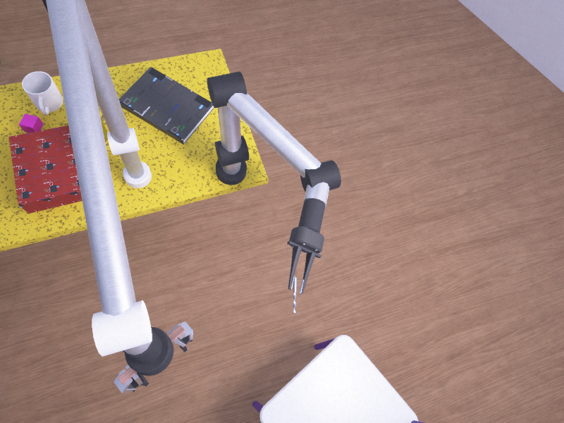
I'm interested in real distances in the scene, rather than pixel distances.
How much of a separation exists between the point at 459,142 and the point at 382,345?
1.344 metres

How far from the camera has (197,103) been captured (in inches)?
50.69

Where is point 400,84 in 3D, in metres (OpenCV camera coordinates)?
(0.764, -0.818, 2.638)

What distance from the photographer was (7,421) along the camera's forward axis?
1.692 meters

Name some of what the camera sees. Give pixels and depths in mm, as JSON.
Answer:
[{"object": "mug", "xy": [46, 98], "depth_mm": 1177}, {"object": "box", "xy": [44, 169], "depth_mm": 1097}, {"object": "book", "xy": [166, 105], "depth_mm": 1270}, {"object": "block", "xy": [30, 123], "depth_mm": 1167}]

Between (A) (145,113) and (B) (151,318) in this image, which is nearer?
(A) (145,113)

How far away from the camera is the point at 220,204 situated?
216.9 cm

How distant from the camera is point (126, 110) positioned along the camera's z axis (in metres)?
1.269

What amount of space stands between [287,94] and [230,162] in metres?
1.510

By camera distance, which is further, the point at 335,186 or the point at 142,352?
the point at 335,186

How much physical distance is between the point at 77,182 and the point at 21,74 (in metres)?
1.653

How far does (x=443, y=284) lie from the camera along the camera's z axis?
2.173 m

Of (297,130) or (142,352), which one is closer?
(142,352)

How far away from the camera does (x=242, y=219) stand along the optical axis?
215.4 centimetres

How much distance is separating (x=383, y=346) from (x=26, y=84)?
1.809 meters

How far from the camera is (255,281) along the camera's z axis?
6.704 feet

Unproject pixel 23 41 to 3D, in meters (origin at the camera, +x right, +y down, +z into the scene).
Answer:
(-1.495, -0.985, 2.374)

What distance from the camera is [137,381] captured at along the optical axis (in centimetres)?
69.1
